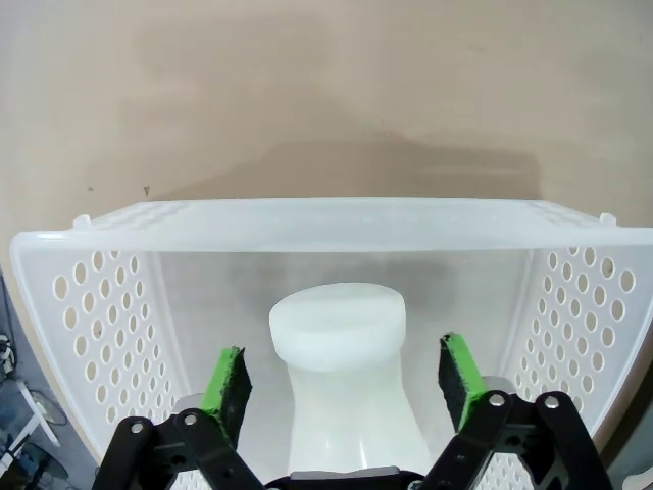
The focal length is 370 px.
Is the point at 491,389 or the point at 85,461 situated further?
the point at 85,461

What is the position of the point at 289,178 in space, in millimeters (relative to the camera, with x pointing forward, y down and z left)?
(151, -30, 15)

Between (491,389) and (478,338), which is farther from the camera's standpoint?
(478,338)

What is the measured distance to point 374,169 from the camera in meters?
0.150

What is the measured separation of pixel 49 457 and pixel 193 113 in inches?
107.02

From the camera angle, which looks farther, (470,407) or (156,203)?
(156,203)

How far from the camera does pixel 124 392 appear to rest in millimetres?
138

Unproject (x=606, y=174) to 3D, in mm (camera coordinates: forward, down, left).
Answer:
(147, -38, -142)

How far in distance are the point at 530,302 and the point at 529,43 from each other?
4.87 inches

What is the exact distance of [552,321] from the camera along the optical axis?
14.7cm

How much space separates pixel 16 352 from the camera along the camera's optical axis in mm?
1309

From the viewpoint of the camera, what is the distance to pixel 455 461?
0.073 meters

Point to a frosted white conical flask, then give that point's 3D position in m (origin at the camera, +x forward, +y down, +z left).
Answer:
(339, 338), at (0.121, 0.029, -0.004)

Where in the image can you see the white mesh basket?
(337, 223)

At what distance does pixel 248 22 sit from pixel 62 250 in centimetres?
11.0

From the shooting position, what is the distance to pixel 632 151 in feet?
0.464

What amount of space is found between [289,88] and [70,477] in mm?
2858

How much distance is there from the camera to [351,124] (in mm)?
143

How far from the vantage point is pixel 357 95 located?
13.9cm
